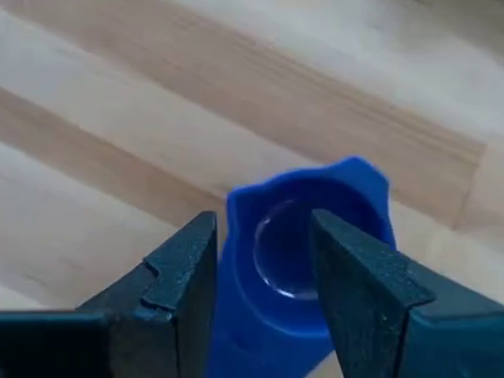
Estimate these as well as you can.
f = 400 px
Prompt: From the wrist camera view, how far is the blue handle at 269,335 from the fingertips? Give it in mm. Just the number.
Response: 41

